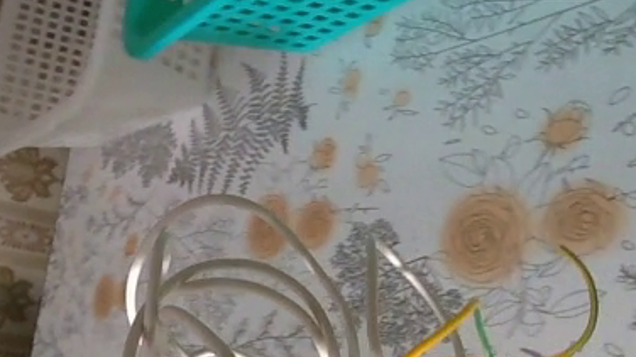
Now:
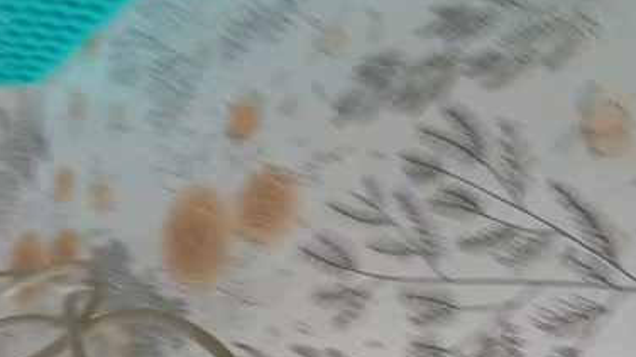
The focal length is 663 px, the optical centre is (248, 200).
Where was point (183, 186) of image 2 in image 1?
[475, 183]
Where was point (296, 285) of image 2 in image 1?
[611, 306]
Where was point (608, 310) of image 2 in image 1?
out of view
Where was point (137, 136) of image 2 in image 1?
[423, 123]
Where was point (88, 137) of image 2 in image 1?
[360, 114]
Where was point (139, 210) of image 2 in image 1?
[415, 196]
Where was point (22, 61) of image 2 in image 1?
[307, 31]
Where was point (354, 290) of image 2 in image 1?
out of view
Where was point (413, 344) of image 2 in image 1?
out of view
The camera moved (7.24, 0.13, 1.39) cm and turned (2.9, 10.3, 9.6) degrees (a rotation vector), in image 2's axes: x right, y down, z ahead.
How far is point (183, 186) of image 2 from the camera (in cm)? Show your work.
Match in image 1: (475, 183)
Lens distortion: small
Without the rotation = (475, 183) rotated by (-2.9, -10.3, -9.6) degrees = (346, 190)
Shift in x = 346 − 183 = 163 px
Pixels from centre = 346 − 248 = 98 px
Depth = (focal length × move right − pixels from centre × move ahead) / shift = (663 × 7.24 − 98 × 1.39) / 163 = (4800.12 − 136.22) / 163 = 4663.9 / 163 = 28.6 cm
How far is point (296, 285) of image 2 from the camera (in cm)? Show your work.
Match in image 1: (611, 306)
Lens distortion: small
Without the rotation = (611, 306) rotated by (-2.9, -10.3, -9.6) degrees = (485, 283)
Shift in x = 485 − 296 = 189 px
Pixels from centre = 485 − 248 = 237 px
Depth = (focal length × move right − pixels from centre × move ahead) / shift = (663 × 7.24 − 237 × 1.39) / 189 = (4800.12 − 329.43) / 189 = 4470.69 / 189 = 23.7 cm
